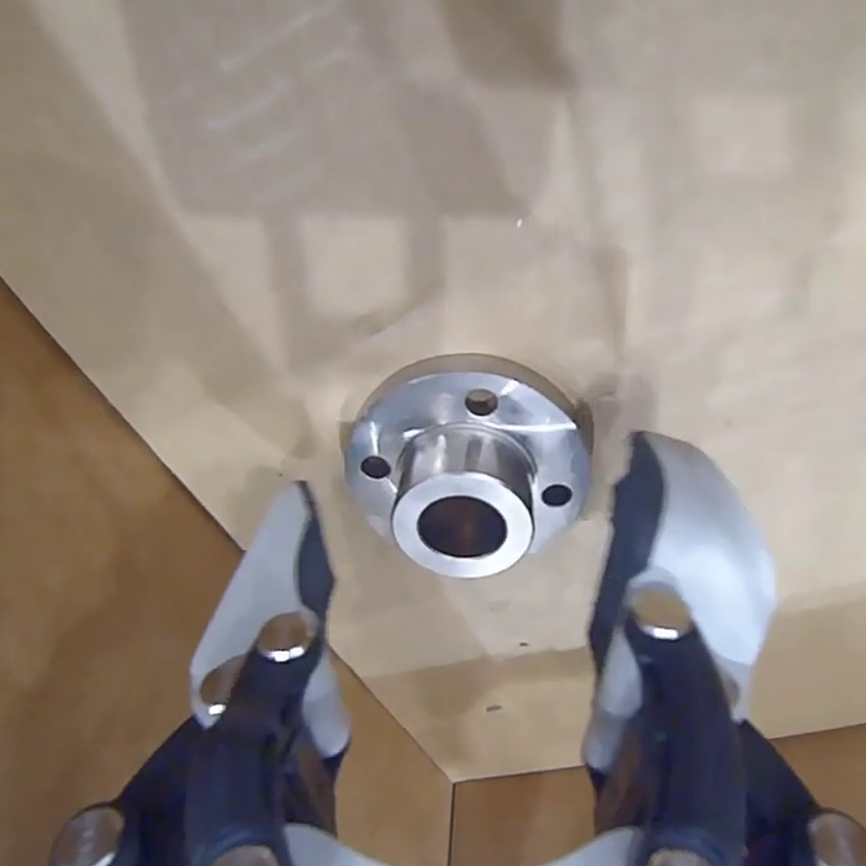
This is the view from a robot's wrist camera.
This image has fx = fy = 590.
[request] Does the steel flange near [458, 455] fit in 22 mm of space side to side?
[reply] Nope
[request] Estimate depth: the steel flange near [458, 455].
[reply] The distance from the camera to the steel flange near [458, 455] is 12.0 cm.
